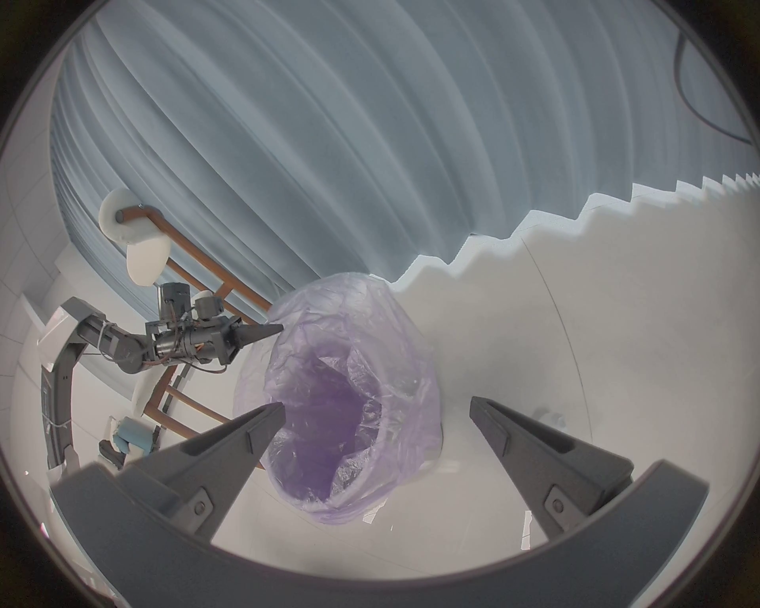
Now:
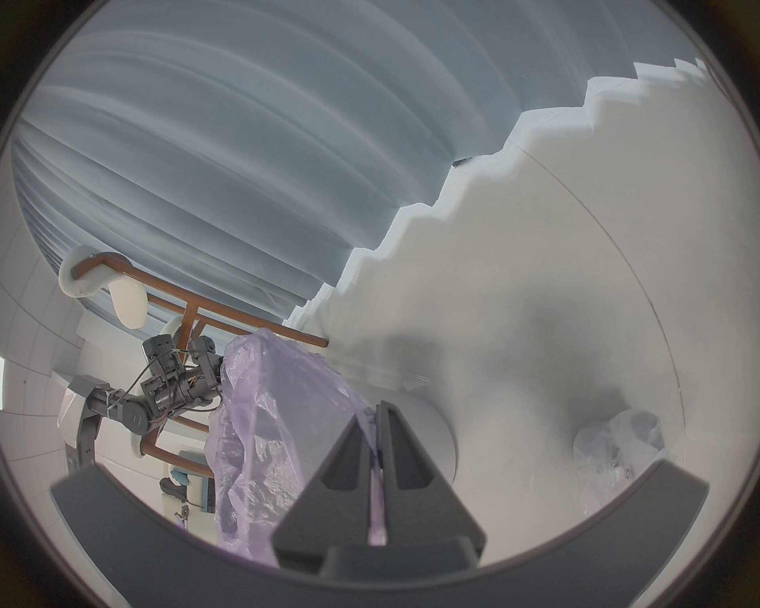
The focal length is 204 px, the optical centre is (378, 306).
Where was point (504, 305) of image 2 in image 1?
[485, 347]
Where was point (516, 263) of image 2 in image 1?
[498, 322]
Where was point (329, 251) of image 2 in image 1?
[351, 271]
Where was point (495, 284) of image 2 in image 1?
[481, 333]
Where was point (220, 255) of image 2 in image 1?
[251, 244]
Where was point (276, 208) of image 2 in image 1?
[319, 222]
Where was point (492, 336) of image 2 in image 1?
[474, 366]
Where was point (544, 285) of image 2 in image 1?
[512, 340]
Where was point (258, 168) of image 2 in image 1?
[326, 191]
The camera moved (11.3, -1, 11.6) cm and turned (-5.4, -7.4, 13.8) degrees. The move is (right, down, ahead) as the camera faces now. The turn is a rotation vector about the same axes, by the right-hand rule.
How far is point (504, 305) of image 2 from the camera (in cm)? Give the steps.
Match in image 1: (485, 347)
Lens distortion: too large to triangulate
Depth ≈ 25.2 cm
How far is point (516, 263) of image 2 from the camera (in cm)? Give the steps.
Match in image 1: (498, 322)
Lens distortion: too large to triangulate
Depth ≈ 25.6 cm
